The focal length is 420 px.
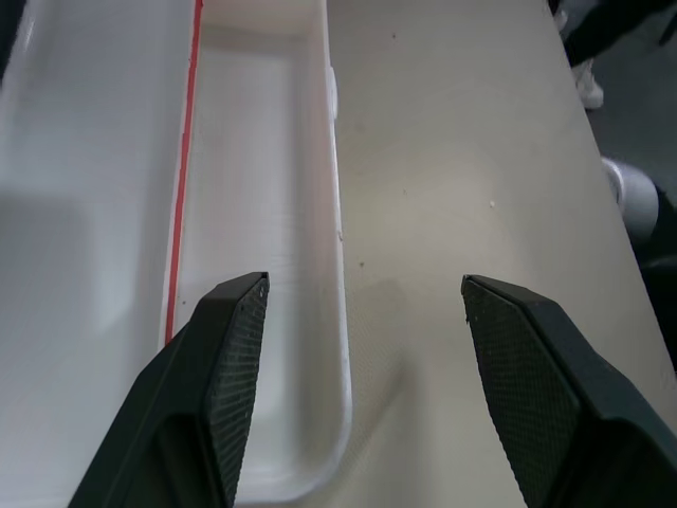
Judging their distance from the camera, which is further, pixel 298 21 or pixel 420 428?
pixel 298 21

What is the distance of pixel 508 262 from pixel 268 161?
82 mm

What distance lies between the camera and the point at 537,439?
0.218 ft

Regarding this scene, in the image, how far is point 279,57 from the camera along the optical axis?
14.3 centimetres

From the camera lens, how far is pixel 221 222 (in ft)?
0.394

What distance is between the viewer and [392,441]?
10.5 cm

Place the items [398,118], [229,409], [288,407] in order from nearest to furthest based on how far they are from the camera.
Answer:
[229,409] → [288,407] → [398,118]

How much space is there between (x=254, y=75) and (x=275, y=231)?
5.6 cm

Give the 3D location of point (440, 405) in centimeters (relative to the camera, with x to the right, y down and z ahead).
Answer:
(2.7, 3.9, 10.9)

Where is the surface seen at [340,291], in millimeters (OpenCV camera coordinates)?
(0, 9, 109)

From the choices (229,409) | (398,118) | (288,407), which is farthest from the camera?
(398,118)

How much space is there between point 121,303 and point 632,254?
6.43 inches

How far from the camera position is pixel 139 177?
118 millimetres

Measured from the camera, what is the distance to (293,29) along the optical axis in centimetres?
14.5

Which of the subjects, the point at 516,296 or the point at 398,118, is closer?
the point at 516,296

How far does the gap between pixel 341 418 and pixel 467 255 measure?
6.2 centimetres

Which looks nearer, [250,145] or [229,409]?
[229,409]

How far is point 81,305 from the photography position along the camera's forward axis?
0.336 feet

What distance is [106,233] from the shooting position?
4.33 inches

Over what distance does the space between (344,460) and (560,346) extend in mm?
62

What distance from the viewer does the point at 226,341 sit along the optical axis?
0.069m

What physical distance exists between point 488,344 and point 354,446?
0.042m

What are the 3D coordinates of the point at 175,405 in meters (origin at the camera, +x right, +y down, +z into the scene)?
(-0.023, 0.021, 0.059)
